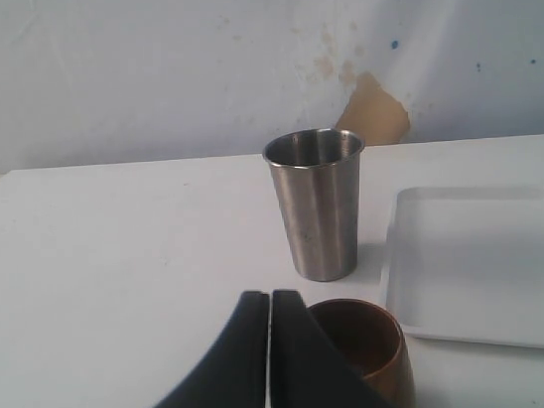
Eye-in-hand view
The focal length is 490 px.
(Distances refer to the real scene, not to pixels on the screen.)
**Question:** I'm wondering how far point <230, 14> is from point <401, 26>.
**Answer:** Looks like 9.5 inches.

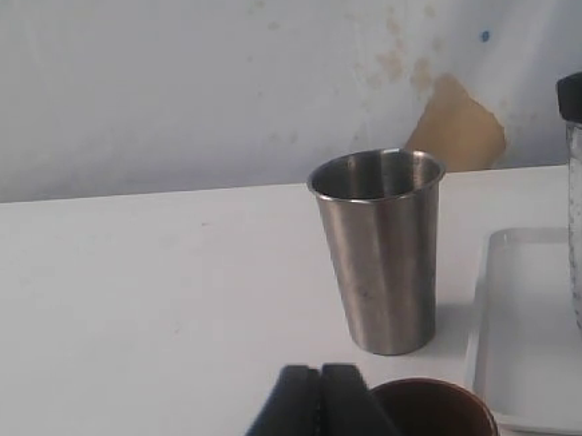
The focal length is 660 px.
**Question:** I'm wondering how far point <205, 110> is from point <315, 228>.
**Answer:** Looks like 9.4 inches.

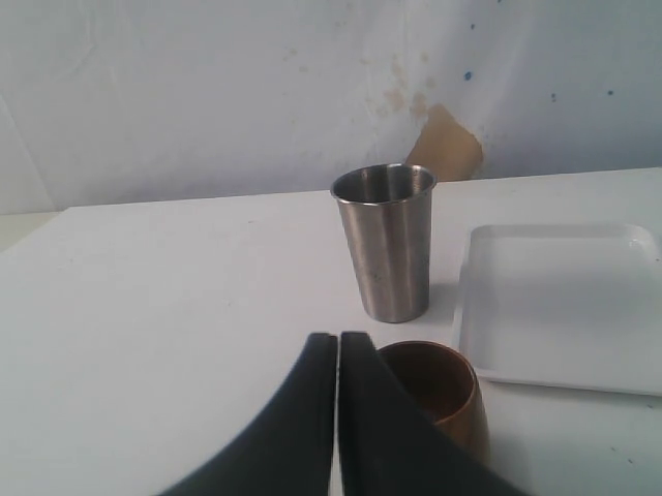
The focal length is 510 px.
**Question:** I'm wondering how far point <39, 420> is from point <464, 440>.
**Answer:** Looks like 12.6 inches.

